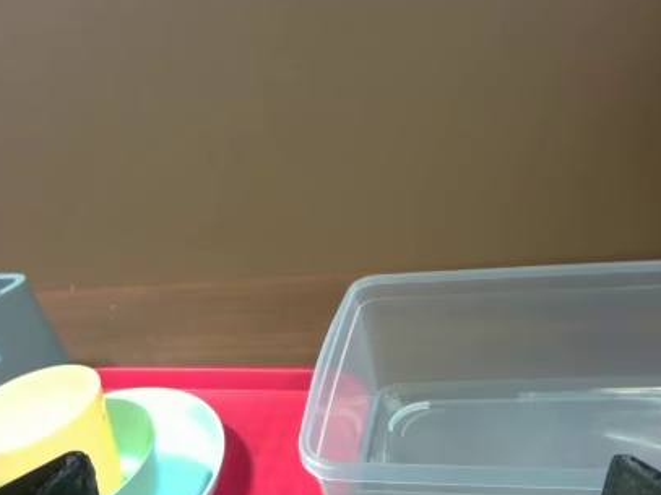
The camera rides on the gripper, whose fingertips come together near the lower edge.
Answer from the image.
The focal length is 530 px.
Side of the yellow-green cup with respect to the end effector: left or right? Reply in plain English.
Left, judging by the image.
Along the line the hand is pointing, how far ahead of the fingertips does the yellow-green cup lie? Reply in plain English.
Roughly 16.2 centimeters.
